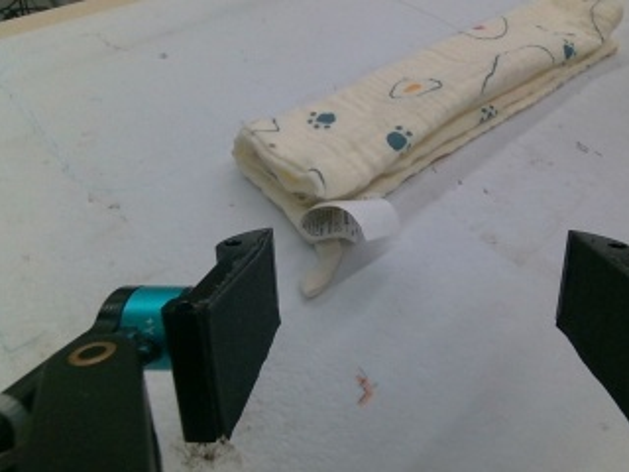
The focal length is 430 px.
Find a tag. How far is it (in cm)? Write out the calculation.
Pixel: (354, 221)
Opposite edges: (301, 220), (398, 220)
Apparent span = 398 - 301 = 97 px
True span ~ 4.3 cm
Depth = focal length * true span / apparent span = 430 * 4.3 / 97 = 19.1 cm
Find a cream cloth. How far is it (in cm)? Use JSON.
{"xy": [339, 150], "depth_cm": 20.0}
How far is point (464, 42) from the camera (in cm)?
27.9
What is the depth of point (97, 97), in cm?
26.5
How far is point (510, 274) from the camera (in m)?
0.194
